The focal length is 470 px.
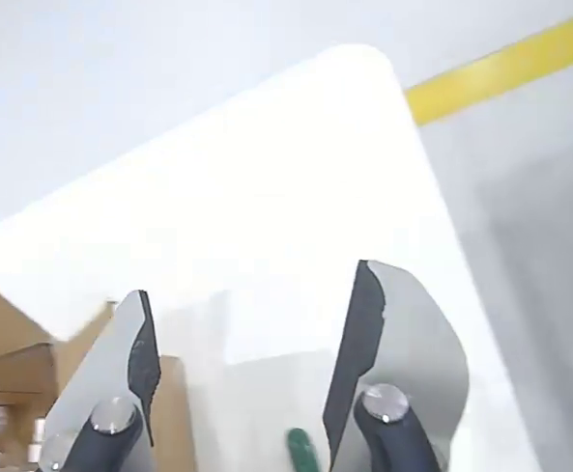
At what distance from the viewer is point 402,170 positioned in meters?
0.41

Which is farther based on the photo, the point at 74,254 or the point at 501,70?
the point at 501,70

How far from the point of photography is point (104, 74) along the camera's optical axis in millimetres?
1514

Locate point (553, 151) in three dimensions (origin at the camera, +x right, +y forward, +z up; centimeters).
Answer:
(52.8, 97.2, 16.9)

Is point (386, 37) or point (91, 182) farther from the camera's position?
point (386, 37)

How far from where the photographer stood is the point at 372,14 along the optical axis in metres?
1.23

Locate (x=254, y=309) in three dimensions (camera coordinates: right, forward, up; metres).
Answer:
(-0.032, 0.422, -0.067)

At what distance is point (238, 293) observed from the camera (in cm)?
43.3

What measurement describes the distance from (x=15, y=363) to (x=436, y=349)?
0.35 m

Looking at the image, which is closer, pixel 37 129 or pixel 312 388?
pixel 312 388

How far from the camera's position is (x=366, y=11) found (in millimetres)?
1241

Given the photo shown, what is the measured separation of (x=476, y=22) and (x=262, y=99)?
0.86m

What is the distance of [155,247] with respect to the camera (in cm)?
48.1

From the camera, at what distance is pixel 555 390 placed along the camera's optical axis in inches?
32.44

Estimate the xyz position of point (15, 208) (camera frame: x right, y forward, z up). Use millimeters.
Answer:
(-888, 1479, 92)

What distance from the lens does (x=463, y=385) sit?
94 millimetres

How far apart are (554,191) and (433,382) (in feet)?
3.25

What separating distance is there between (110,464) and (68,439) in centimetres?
1.2

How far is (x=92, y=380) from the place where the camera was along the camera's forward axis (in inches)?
3.68

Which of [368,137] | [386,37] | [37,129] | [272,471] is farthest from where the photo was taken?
[37,129]

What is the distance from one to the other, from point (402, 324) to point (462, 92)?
1.10 meters

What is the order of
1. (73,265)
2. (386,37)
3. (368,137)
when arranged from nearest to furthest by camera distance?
(368,137)
(73,265)
(386,37)

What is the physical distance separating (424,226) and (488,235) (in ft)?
2.09
